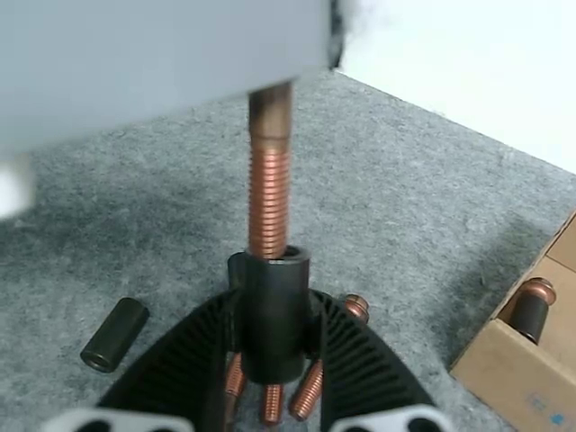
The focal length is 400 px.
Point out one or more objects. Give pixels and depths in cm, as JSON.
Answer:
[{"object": "sleeve", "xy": [274, 310], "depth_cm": 11.2}]

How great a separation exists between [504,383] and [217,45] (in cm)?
19.6

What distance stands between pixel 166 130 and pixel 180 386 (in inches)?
12.34

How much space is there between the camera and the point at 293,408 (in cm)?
19.0

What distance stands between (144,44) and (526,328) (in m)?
0.23

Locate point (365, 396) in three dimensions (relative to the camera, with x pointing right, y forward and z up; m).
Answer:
(0.014, 0.083, -0.037)

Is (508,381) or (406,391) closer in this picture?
(406,391)

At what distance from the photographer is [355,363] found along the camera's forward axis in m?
0.09

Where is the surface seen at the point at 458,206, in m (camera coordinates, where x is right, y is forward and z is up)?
(0.131, 0.334, 0.008)

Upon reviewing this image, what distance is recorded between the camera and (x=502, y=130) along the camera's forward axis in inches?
16.69

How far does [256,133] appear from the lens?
4.05 inches

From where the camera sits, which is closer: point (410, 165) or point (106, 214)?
point (106, 214)

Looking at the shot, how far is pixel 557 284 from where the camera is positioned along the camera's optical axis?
10.92 inches

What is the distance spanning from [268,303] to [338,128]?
12.61 inches

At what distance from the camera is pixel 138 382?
0.08 meters

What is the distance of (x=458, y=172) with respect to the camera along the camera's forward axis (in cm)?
37.3

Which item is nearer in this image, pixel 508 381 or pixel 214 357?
pixel 214 357

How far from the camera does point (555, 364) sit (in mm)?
172
